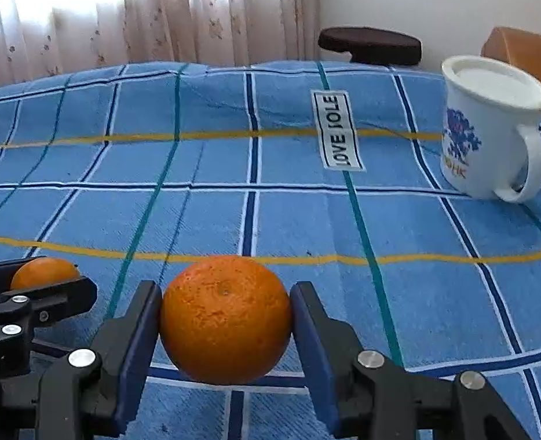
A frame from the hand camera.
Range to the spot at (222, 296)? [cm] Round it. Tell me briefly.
The spot at (222, 296) is at a depth of 11 centimeters.
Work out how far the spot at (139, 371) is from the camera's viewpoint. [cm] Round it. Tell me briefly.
Relative to the camera, the spot at (139, 371) sits at a depth of 8 centimeters.
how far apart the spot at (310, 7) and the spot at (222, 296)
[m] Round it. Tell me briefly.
The real-world distance between the spot at (310, 7) and the spot at (222, 296) is approximately 2.40 meters.
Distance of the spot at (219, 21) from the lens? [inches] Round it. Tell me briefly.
The distance between the lens and the spot at (219, 21) is 60 inches.
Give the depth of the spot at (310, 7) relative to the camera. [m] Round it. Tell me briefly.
The spot at (310, 7) appears at a camera distance of 2.03 meters.
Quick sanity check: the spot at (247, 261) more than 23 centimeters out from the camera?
no
